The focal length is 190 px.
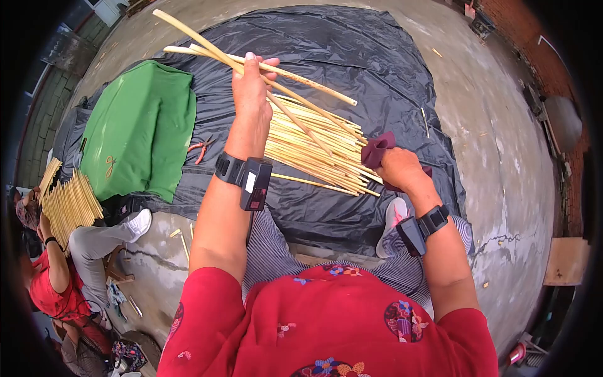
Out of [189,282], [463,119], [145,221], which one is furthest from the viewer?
[463,119]

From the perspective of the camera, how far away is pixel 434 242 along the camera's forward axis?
260 millimetres

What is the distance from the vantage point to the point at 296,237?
2.514 feet

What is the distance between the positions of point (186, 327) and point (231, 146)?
0.764 ft

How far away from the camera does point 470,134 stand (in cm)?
85.3

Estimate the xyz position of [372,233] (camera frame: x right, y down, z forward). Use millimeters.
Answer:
(296, 154, 757)

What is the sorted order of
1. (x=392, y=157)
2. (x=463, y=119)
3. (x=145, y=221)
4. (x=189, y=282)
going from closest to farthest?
(x=189, y=282) → (x=392, y=157) → (x=145, y=221) → (x=463, y=119)

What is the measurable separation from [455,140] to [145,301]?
81.35 inches

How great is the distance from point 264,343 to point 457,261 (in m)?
0.316

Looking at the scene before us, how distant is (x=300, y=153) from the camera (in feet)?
2.527

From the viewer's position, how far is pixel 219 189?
0.817 feet

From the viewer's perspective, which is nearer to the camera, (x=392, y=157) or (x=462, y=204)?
(x=392, y=157)

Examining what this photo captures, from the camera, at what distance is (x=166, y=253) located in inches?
30.63

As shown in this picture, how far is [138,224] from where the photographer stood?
2.391 feet

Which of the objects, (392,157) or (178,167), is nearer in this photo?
(392,157)

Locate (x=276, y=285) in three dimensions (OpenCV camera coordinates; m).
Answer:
(-0.038, 0.135, 0.269)

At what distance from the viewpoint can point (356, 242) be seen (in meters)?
0.750

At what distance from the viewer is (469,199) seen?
78.8cm

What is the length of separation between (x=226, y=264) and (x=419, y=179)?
1.096ft

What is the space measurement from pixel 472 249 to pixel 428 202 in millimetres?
964

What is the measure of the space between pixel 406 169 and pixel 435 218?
99 millimetres

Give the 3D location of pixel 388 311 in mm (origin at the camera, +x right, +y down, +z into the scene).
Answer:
(120, 158, 211)

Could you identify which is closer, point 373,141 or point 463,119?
point 373,141
